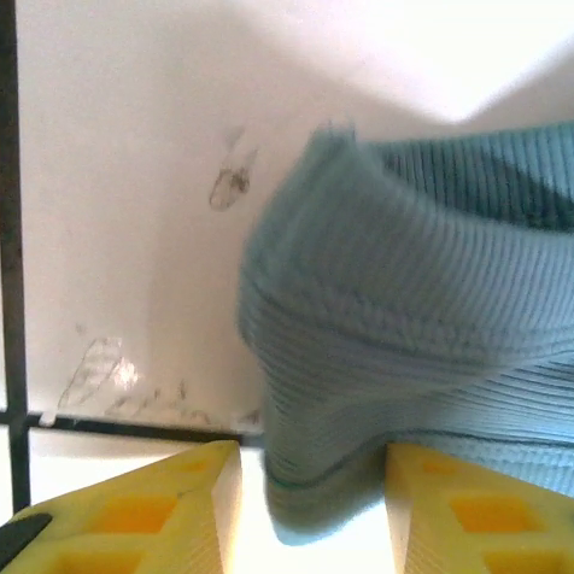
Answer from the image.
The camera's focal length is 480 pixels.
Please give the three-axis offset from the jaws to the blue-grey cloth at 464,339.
Right 26 millimetres, up 29 millimetres, forward 0 millimetres.
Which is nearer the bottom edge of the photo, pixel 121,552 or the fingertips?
Pixel 121,552.
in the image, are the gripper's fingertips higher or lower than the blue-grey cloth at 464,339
Lower.
